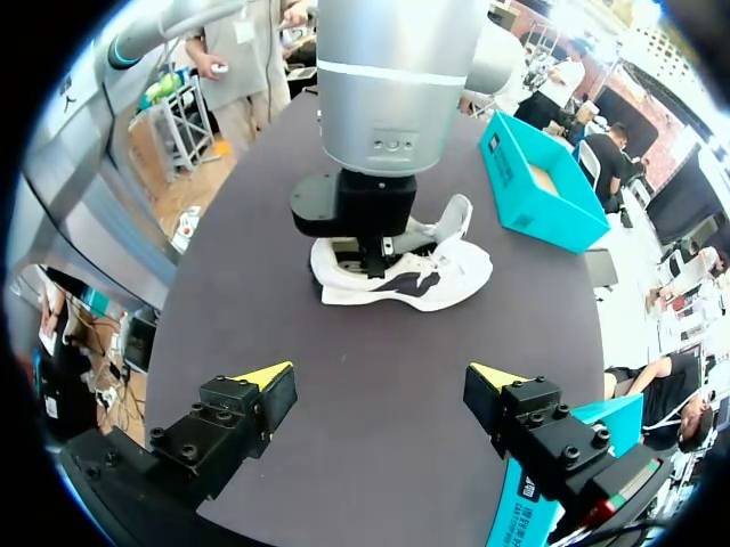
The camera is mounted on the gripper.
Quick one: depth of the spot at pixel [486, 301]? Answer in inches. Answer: 15.8in
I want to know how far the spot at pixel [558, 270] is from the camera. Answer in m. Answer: 0.468m
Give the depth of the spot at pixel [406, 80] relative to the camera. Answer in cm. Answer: 9.1cm
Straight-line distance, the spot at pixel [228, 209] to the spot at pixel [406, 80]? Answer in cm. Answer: 45.2cm
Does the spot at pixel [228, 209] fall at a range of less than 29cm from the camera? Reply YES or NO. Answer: NO
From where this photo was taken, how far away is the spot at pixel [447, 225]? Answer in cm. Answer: 29.4cm
